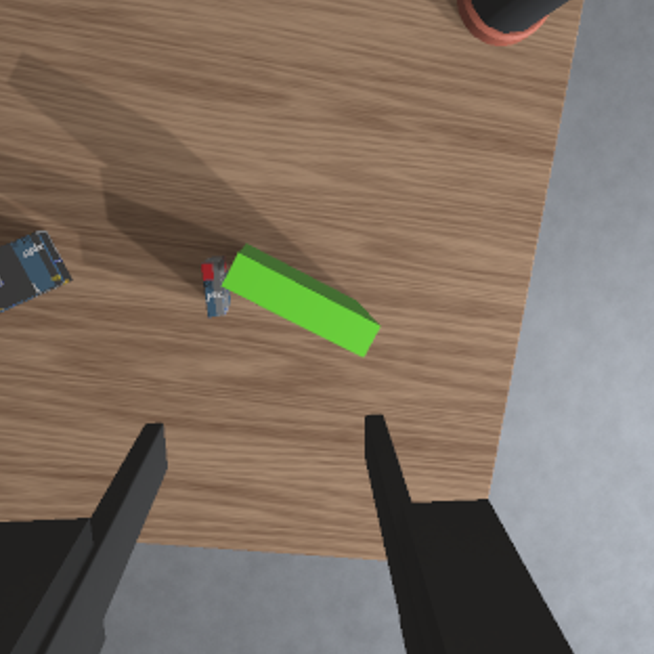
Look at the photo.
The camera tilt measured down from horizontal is 76°.
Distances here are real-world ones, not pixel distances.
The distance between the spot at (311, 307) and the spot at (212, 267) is 4.0 in.
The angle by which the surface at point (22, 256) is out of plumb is 90°.
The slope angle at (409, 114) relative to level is 0°.
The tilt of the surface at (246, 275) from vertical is 90°.
